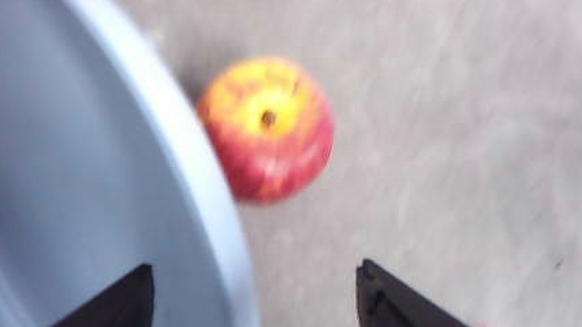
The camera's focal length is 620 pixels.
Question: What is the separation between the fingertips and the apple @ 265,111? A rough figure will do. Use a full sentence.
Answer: The Euclidean distance from the gripper fingertips to the apple @ 265,111 is 0.18 meters.

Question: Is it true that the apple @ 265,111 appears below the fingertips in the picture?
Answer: No.

